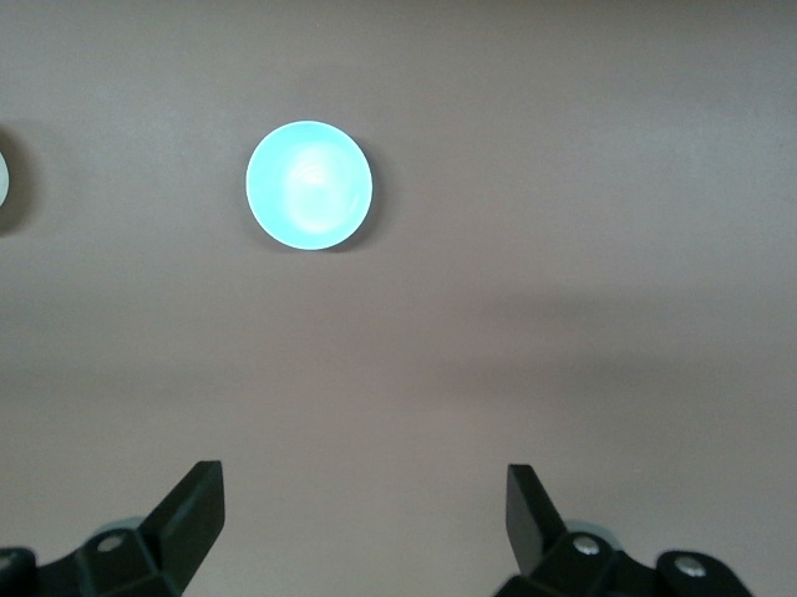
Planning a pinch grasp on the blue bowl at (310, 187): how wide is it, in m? about 0.122 meters
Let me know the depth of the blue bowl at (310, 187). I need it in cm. about 49.3 centimeters
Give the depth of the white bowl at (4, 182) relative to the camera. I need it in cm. about 48.9 centimeters
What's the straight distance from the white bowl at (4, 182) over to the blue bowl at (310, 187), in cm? about 31.3 centimeters
